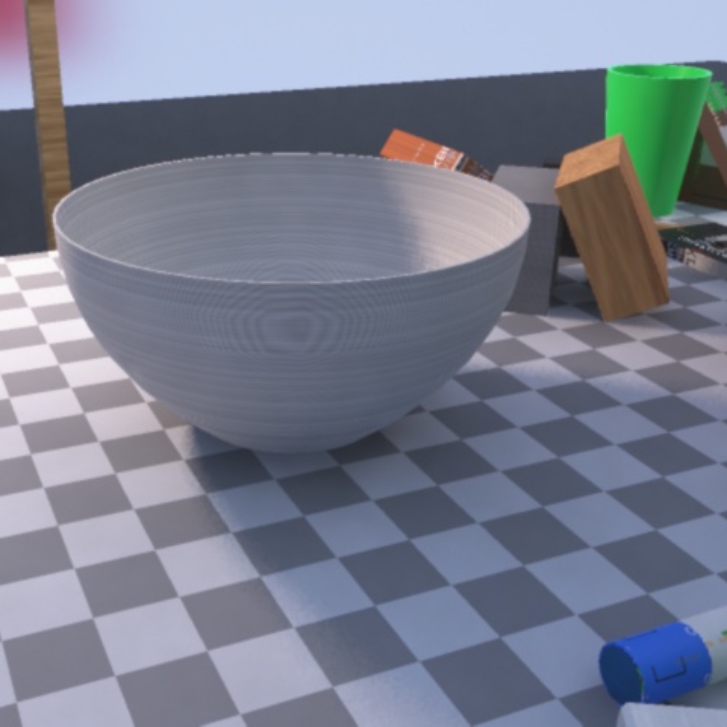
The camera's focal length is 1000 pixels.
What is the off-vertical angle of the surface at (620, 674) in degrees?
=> 0 degrees
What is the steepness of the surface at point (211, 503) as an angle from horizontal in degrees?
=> 0 degrees
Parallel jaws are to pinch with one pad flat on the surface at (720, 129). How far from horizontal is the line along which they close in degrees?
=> 37 degrees
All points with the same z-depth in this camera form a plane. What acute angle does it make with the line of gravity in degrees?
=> 24 degrees
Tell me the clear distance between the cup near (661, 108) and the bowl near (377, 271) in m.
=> 0.285m
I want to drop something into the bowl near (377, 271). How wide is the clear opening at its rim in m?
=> 0.185m
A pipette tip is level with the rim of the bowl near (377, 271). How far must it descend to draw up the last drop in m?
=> 0.087m
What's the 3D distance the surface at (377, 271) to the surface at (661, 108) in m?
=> 0.309m
